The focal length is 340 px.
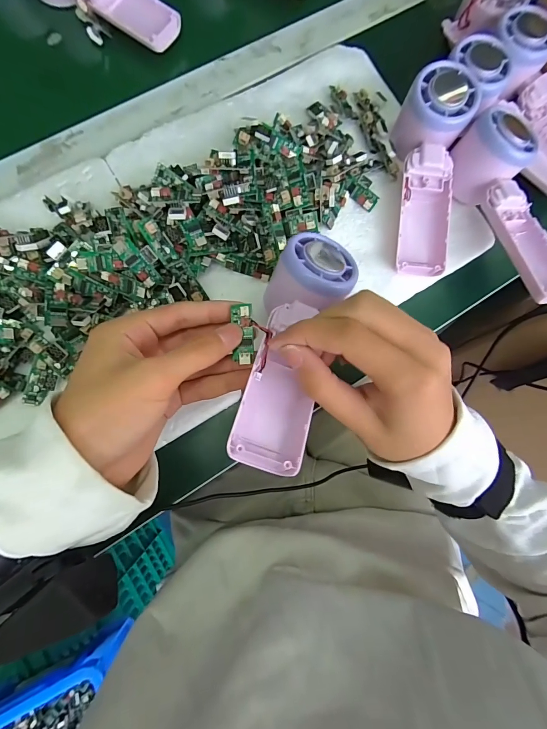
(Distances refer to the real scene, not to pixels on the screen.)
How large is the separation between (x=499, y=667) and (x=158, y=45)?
0.559 metres

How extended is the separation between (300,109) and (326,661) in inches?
17.54

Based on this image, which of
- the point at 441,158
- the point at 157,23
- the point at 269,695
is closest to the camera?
the point at 269,695

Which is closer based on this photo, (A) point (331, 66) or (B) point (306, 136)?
(B) point (306, 136)

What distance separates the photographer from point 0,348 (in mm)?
252

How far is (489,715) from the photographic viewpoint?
19.4 cm

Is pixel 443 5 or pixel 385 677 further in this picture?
pixel 443 5

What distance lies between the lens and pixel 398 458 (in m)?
0.216

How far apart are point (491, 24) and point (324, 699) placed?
55.1 centimetres

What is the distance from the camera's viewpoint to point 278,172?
0.278 meters

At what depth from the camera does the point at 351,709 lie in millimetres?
204

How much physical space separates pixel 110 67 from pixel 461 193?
14.59 inches

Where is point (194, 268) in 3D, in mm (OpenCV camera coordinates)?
(-65, -79, 281)

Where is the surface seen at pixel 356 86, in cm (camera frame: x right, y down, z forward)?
(7.8, -26.1, 32.1)

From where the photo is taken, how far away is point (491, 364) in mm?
397

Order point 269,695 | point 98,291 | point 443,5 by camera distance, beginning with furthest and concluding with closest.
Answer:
point 443,5
point 98,291
point 269,695

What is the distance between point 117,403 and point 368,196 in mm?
268

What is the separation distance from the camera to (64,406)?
0.177 meters

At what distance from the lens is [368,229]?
12.11 inches

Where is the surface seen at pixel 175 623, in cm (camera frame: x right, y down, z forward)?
(-7.7, 20.5, 27.1)

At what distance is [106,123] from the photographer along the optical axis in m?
0.322

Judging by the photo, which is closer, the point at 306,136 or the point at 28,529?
the point at 28,529

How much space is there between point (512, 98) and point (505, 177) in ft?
0.360
